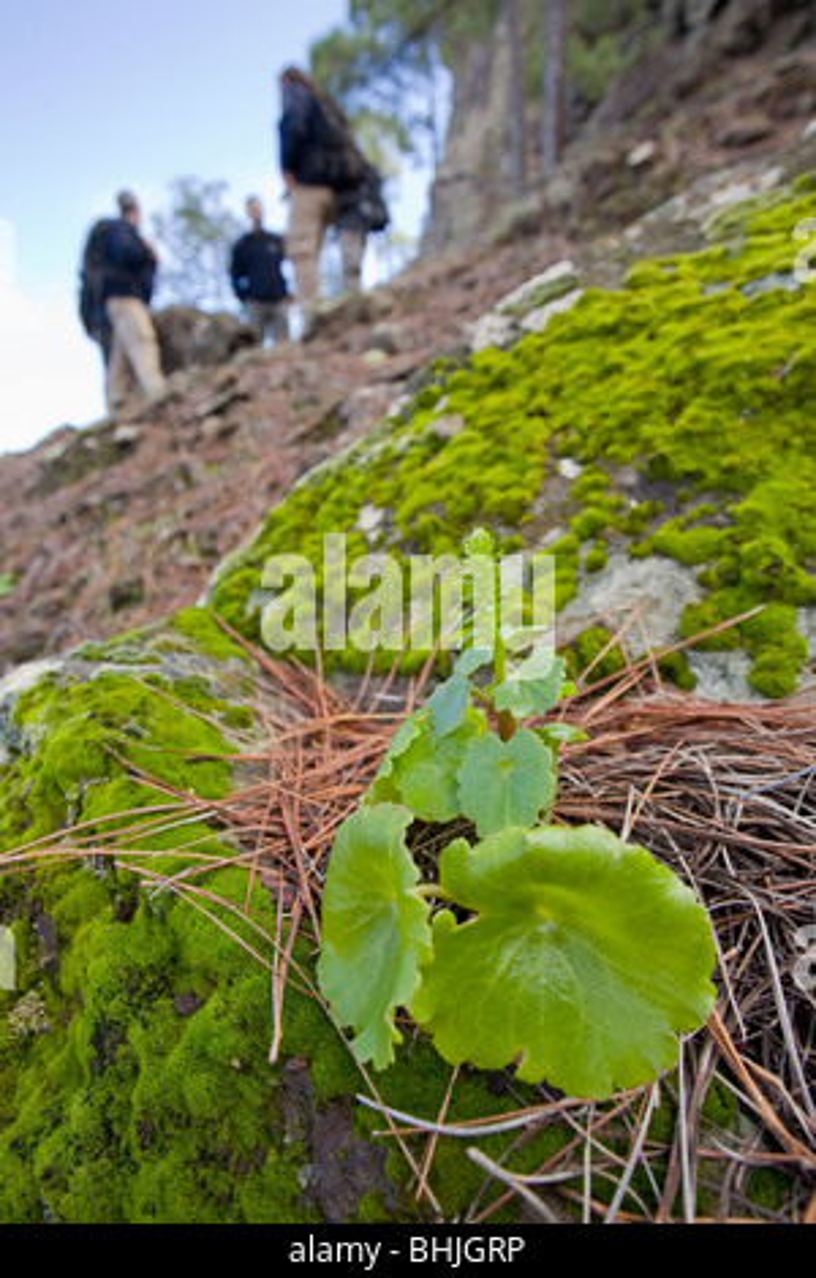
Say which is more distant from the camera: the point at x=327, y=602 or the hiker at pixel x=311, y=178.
hiker at pixel x=311, y=178
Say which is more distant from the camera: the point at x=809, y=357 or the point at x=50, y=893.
point at x=809, y=357
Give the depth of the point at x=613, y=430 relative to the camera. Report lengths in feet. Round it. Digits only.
6
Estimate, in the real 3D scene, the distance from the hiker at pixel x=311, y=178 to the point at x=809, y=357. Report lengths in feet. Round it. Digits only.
14
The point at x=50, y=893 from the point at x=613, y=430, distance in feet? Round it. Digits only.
5
